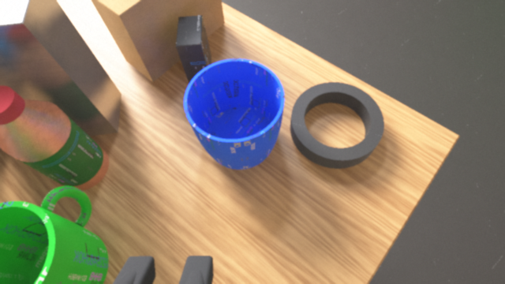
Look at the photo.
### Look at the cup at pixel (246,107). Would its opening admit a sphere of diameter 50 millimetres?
Yes.

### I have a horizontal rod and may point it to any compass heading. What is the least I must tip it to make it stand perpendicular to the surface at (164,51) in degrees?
0

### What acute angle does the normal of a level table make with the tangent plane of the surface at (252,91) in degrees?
5

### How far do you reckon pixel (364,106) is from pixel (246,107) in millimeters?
142

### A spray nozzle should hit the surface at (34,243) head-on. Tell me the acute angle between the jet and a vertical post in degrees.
87

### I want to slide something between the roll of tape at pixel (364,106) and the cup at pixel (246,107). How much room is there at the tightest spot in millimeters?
15

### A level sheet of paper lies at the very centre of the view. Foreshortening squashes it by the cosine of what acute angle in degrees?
27

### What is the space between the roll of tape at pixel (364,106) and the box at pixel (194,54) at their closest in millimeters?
119

